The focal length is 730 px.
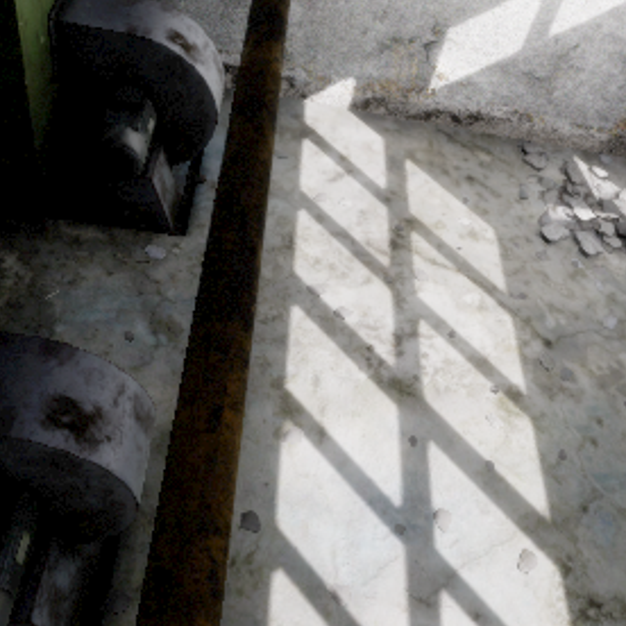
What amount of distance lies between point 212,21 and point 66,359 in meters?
5.72

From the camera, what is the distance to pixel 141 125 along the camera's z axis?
678 cm

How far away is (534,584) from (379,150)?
5.43 metres

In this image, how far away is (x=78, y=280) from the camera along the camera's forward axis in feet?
23.6

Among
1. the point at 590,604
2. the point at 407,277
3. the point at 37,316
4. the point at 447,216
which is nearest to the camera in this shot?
the point at 590,604

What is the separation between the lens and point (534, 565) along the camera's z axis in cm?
611

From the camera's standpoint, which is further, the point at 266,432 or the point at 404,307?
the point at 404,307

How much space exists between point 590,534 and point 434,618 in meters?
1.68

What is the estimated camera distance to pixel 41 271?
283 inches

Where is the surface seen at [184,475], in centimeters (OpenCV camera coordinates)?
(-21, 27, 129)

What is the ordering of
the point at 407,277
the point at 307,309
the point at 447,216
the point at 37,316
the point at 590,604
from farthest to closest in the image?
the point at 447,216
the point at 407,277
the point at 307,309
the point at 37,316
the point at 590,604

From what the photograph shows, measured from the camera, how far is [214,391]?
1.39 meters

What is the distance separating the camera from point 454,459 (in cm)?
664

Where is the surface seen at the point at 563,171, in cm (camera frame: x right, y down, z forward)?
(345, -197, 958)

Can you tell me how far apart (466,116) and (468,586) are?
618 centimetres

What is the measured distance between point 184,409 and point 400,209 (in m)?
7.44

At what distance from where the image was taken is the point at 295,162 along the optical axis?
8.78 metres

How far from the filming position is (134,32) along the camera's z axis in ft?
21.5

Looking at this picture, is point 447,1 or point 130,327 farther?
point 447,1

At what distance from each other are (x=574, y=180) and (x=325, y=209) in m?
3.58

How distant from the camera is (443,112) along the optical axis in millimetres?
9601

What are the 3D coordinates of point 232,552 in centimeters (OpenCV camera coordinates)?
(-60, 182, 585)
